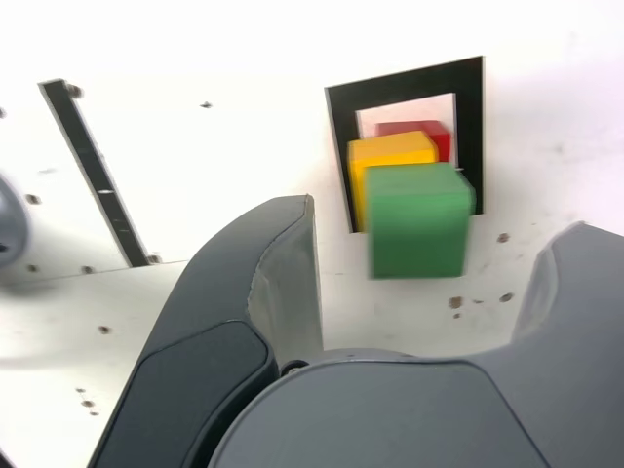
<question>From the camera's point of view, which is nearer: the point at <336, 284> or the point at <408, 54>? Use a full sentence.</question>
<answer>Looking at the point at <336, 284> and the point at <408, 54>, the camera sits closer to the point at <408, 54>.</answer>
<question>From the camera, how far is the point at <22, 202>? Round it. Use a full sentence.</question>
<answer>From where the picture was taken, the point at <22, 202> is about 12 in away.</answer>
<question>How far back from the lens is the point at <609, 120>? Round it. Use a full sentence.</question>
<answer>From the lens, the point at <609, 120> is about 9 in away.</answer>
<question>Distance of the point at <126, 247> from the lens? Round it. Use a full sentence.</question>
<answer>From the viewpoint of this photo, the point at <126, 247> is 12 in away.</answer>
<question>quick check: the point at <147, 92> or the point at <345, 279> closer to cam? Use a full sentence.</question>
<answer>Comparing how far the point at <147, 92> and the point at <345, 279> are from the camera, the nearer is the point at <147, 92>.</answer>
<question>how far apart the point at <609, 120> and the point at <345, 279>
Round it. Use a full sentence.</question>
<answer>The point at <609, 120> and the point at <345, 279> are 8 in apart.</answer>
